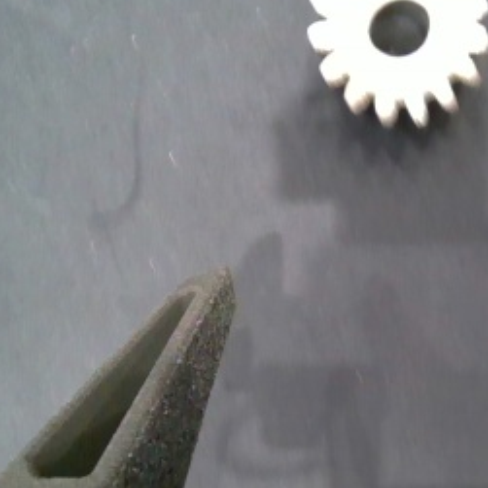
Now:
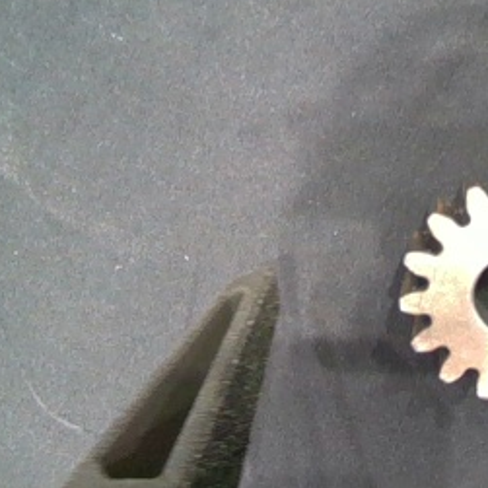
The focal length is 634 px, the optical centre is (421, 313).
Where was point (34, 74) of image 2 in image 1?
out of view
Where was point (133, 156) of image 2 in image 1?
out of view
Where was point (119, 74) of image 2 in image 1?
out of view
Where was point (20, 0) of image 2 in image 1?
out of view
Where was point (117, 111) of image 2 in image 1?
out of view
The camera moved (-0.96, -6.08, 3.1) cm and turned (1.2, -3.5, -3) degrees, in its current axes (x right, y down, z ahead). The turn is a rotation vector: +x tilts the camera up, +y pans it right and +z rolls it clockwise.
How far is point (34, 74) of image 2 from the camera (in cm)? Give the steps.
In image 1: out of view, so can't triangulate
Depth by eye ≈ 13.2 cm
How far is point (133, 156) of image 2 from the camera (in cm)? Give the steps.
In image 1: out of view, so can't triangulate
Depth by eye ≈ 13.6 cm
